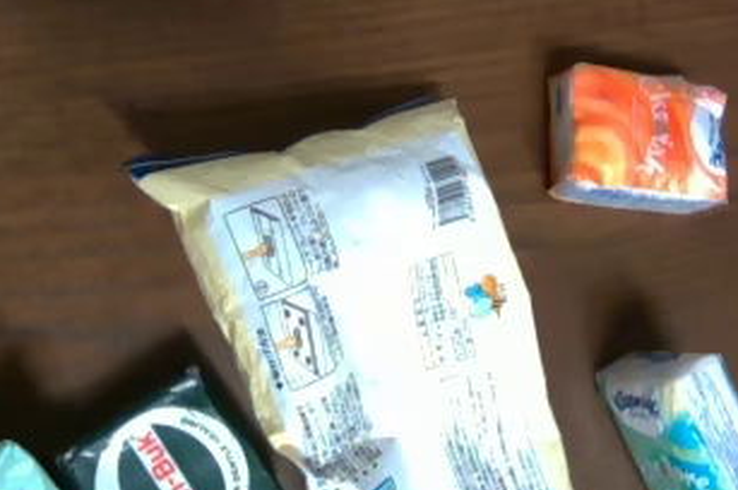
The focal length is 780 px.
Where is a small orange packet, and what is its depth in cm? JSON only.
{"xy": [635, 121], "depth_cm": 31.0}
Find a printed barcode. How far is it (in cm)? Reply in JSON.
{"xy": [455, 198], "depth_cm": 28.3}
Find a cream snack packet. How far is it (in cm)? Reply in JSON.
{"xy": [347, 246], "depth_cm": 26.4}
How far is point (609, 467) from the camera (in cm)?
34.4
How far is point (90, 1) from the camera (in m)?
0.30
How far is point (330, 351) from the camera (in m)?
0.27
